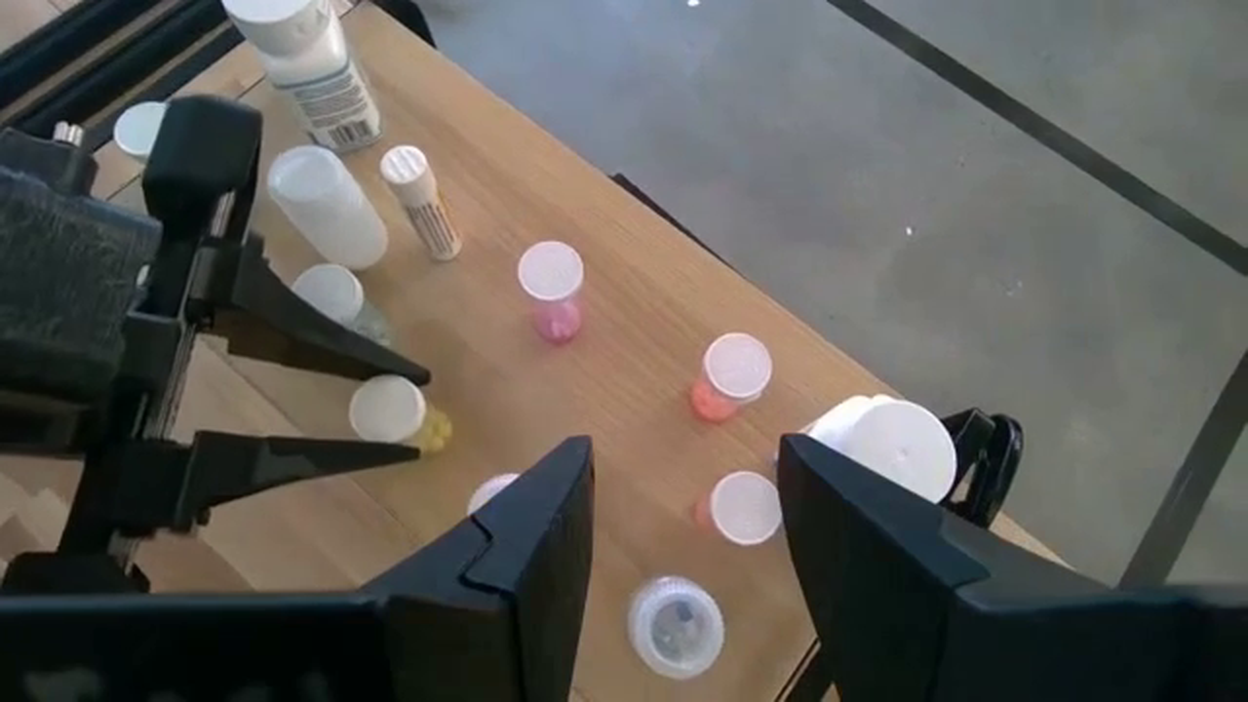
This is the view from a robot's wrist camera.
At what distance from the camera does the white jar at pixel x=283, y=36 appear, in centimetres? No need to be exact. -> I'd estimate 27 centimetres.
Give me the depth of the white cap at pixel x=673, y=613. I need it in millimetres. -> Roughly 220 millimetres from the viewpoint.
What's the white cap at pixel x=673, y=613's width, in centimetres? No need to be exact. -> 3 centimetres wide.
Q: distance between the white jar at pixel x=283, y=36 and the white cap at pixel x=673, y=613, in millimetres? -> Around 283 millimetres.
